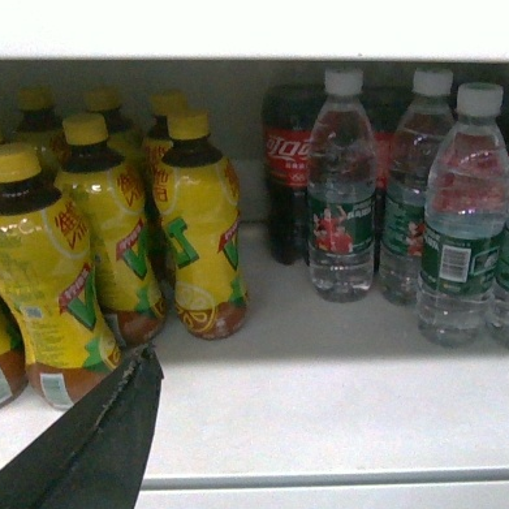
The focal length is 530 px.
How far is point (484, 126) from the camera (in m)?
0.380
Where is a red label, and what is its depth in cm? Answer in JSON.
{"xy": [288, 147], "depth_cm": 49.4}
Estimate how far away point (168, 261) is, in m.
0.452
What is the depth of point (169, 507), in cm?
34.8
